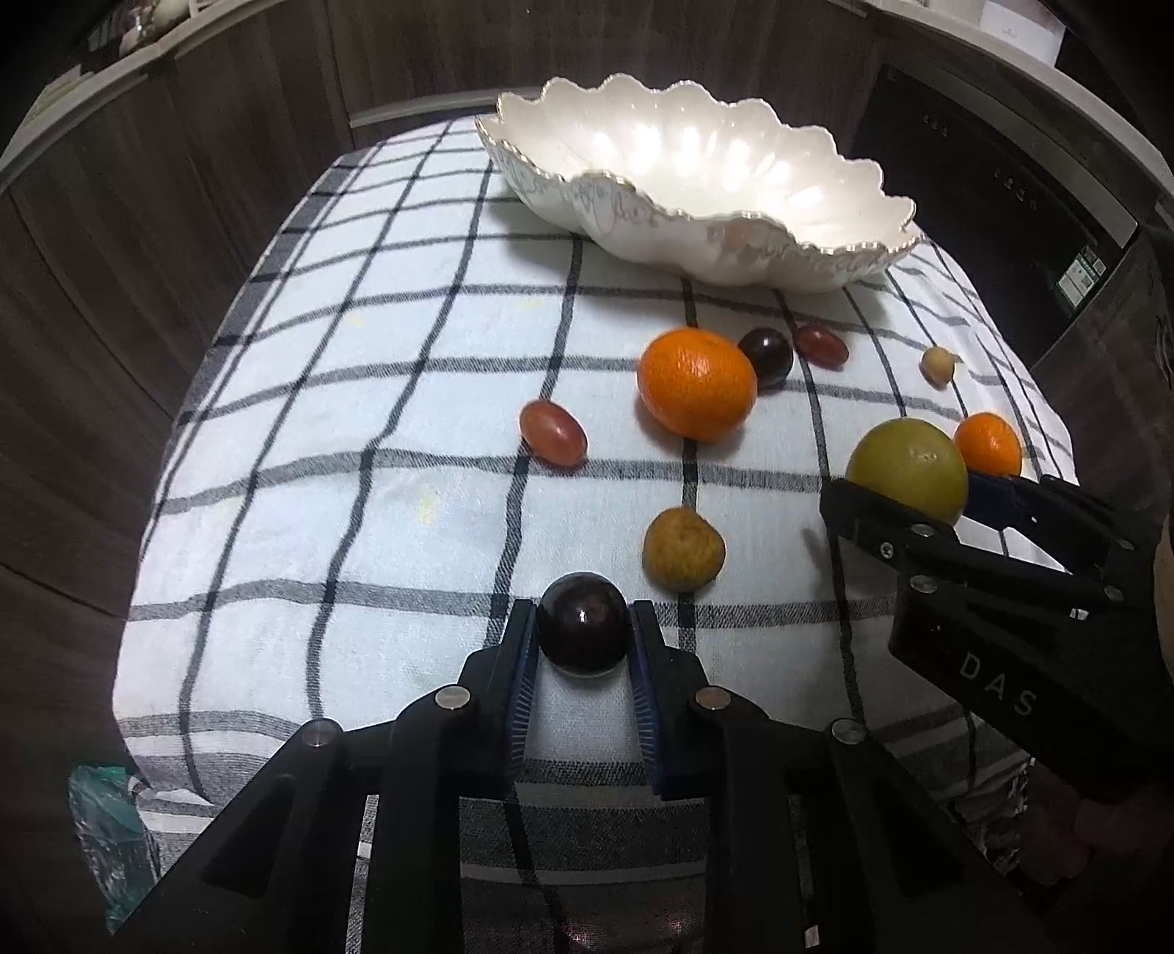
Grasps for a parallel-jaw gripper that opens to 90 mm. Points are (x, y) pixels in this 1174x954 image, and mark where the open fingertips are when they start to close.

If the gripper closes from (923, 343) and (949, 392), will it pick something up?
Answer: Yes

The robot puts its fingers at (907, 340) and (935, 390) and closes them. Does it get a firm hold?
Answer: No

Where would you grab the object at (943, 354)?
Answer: [[921, 342], [953, 393]]

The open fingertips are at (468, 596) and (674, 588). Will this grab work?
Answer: No

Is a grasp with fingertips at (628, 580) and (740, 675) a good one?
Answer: No

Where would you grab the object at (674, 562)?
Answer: [[621, 511], [734, 600]]

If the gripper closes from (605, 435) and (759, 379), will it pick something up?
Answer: Yes

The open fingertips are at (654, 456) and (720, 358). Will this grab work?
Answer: Yes

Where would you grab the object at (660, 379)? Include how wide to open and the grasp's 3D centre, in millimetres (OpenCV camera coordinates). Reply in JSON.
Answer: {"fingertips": [[610, 371], [766, 437]], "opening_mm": 67, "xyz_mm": [42, -38, 170]}

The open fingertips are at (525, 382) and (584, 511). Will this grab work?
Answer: Yes

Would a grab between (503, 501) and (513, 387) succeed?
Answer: No

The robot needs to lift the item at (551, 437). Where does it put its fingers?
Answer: [[492, 440], [613, 440]]

